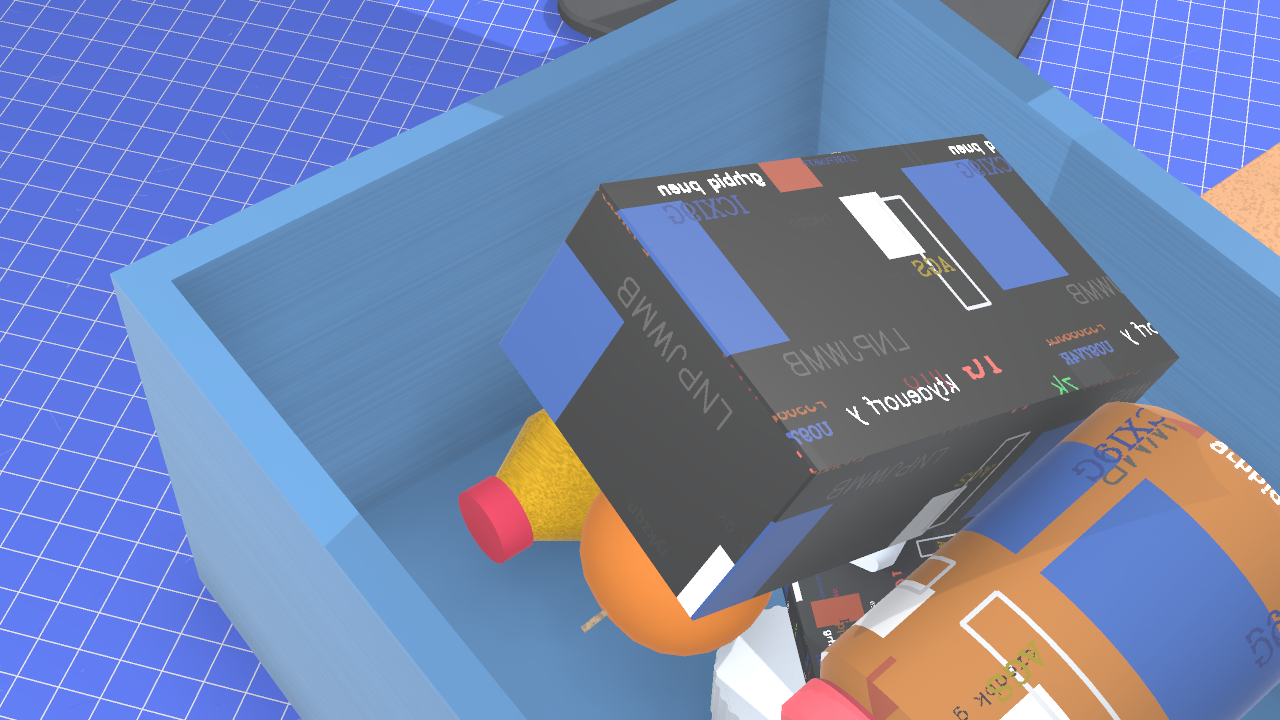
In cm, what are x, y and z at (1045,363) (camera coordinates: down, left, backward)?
(0.1, -11.4, -53.1)

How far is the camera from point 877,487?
49.0 cm

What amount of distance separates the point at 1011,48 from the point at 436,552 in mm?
388

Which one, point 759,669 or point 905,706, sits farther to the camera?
point 759,669

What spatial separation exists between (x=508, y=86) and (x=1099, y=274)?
0.208 metres

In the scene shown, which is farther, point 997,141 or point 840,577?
point 997,141

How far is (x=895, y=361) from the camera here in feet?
1.628

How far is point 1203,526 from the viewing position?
48.9 cm

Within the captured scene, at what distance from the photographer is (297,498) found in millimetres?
532

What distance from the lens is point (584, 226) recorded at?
0.492 m

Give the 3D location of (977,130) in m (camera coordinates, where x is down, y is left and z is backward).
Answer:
(-0.082, -0.120, -0.672)

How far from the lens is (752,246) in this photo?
19.71 inches

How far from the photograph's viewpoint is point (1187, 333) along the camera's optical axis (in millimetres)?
631

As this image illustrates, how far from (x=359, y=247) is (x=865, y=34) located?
208 millimetres

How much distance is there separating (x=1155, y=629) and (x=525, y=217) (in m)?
0.287

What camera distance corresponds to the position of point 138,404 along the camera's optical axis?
2.532ft
